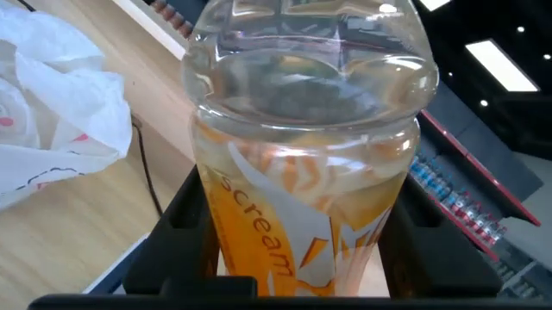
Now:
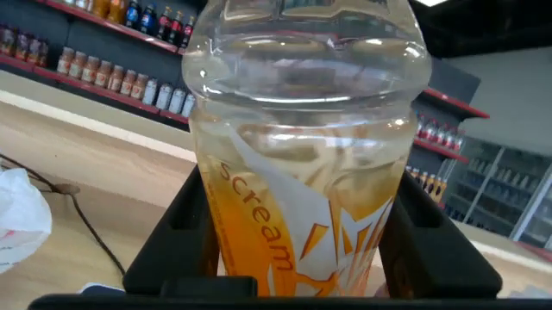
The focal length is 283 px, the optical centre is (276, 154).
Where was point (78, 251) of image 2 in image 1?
[128, 187]
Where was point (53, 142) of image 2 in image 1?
[138, 69]
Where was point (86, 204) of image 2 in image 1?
[144, 142]
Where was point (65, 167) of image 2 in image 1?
[137, 98]
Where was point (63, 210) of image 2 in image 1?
hidden
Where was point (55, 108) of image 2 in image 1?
[163, 33]
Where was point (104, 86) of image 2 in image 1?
hidden
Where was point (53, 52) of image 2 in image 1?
out of view
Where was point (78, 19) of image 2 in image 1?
out of view
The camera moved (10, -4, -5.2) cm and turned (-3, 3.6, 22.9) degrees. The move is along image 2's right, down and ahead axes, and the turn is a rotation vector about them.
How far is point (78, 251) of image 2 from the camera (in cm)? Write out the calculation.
Match in image 1: (128, 187)
Lens distortion: small
Without the rotation = (128, 187) rotated by (3, -3.6, -22.9) degrees = (129, 233)
Shift in x = 129 − 78 = 51 px
Pixels from centre = 129 − 276 = -147 px
Depth = (focal length × move right − pixels from centre × move ahead) / shift = (283 × 10 − (-147) × (-5.2)) / 51 = (2830 − 764.4) / 51 = 2065.6 / 51 = 40.5 cm
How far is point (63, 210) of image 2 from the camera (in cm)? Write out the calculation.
Match in image 1: hidden, so can't triangulate
Depth by eye ≈ 46.5 cm
